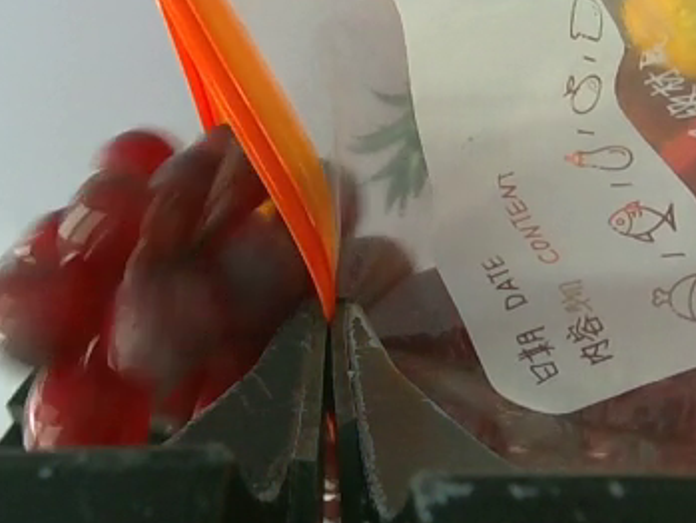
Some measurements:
The spot at pixel <174, 122> lies at roughly 0.662 meters from the camera.
The range from the camera to the spot at pixel <64, 126> is 0.642 meters.
The spot at pixel <306, 430> lies at roughly 0.087 meters from the camera.
From the camera's viewpoint, the closer of the spot at pixel <220, 444> and the spot at pixel <44, 516> is the spot at pixel <44, 516>.
Comparing the spot at pixel <334, 336> with the spot at pixel <246, 442>, the object at greater depth is the spot at pixel <334, 336>.
Straight-line distance, the spot at pixel <44, 516> to the spot at pixel <306, 430>: 0.056 meters.
